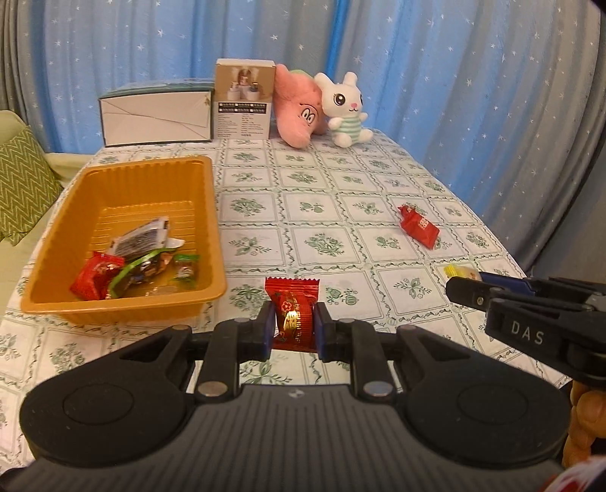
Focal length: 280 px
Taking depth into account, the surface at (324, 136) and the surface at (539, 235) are 1.07 metres apart.
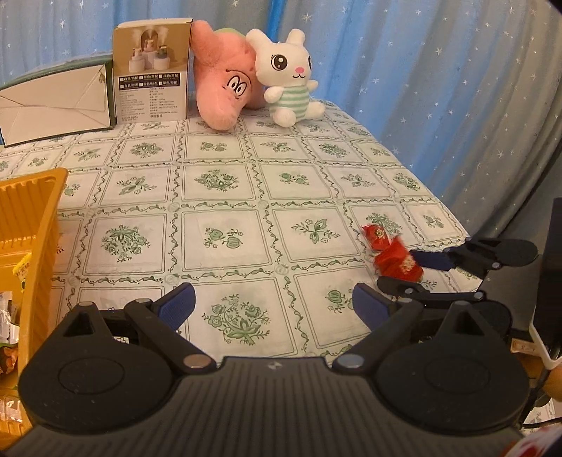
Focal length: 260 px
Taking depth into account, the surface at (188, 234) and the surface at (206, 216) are 0.03 metres apart.
